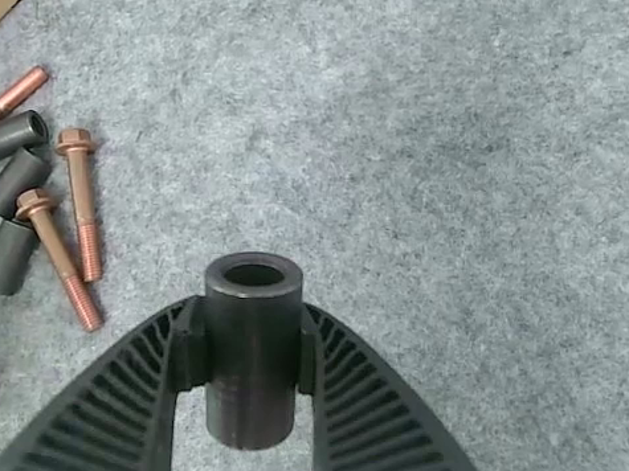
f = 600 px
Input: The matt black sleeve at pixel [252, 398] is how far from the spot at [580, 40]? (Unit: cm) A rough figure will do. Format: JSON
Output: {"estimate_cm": 23}
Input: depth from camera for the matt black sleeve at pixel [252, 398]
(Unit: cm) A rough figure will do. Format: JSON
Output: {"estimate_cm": 13}
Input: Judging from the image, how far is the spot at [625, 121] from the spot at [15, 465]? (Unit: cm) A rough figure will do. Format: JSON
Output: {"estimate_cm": 27}
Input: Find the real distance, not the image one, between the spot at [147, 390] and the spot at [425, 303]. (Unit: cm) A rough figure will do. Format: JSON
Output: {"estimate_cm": 18}
